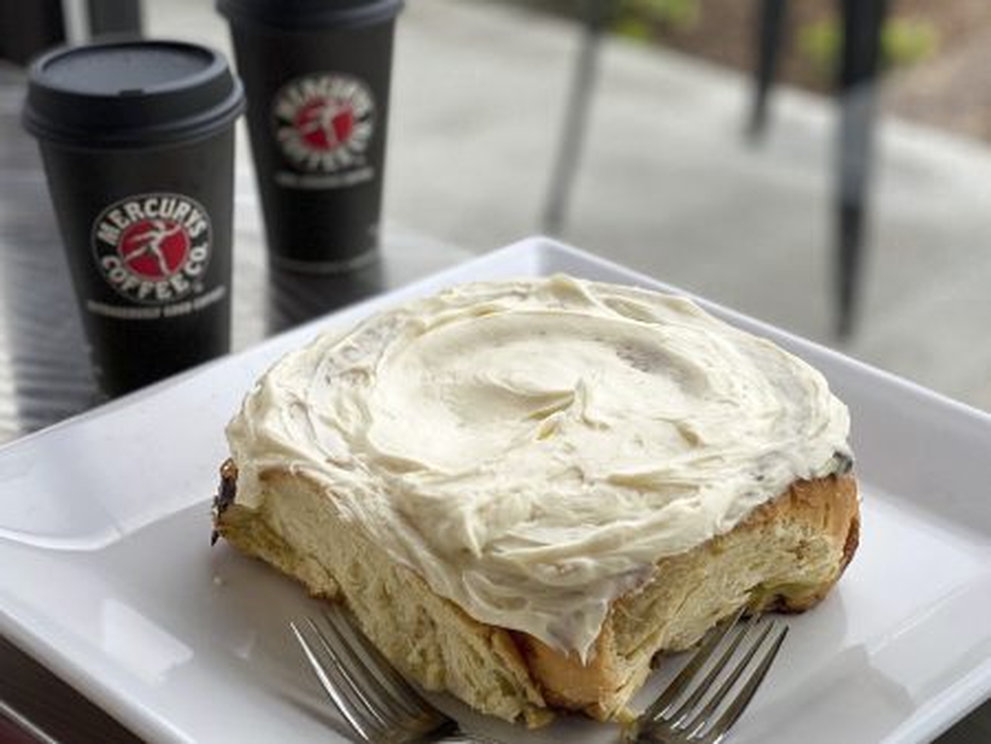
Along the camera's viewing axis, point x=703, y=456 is 86 centimeters out.
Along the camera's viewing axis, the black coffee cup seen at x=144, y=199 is 100 centimeters out.
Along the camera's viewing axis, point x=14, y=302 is 113 centimeters out.
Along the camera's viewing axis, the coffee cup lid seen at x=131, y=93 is 98 centimeters out.
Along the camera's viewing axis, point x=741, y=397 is 90 centimeters out.
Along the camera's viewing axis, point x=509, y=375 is 91 centimeters out.
